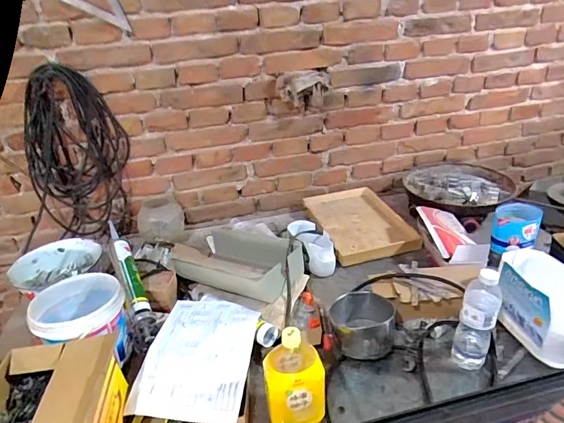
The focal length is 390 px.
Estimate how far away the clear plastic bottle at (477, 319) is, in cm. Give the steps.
Edges: (490, 268), (465, 369)
True span ≈ 19.6 cm
Span in pixels = √((490 - 465)² + (369 - 268)²) = 104 px
Depth = focal length × true span / span in pixels = 390 × 19.6 / 104 = 73.5 cm
